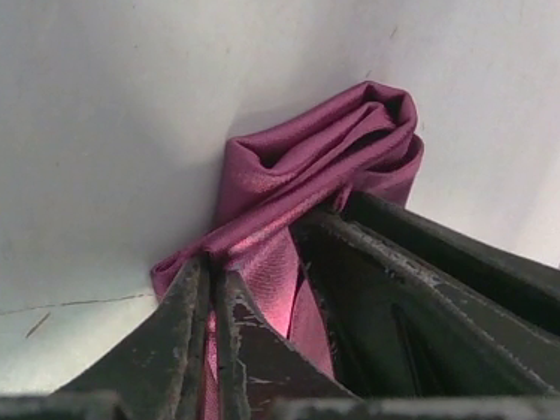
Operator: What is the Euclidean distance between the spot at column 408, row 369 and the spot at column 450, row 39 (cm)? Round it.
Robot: About 13 centimetres.
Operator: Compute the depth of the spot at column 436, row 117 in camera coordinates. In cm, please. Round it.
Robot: About 25 centimetres.
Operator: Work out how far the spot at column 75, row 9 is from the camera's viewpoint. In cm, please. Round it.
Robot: About 10 centimetres.
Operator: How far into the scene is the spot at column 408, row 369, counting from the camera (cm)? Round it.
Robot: About 15 centimetres.
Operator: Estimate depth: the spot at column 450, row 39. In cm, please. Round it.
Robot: About 23 centimetres.
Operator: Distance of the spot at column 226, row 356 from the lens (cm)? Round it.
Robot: About 9 centimetres.
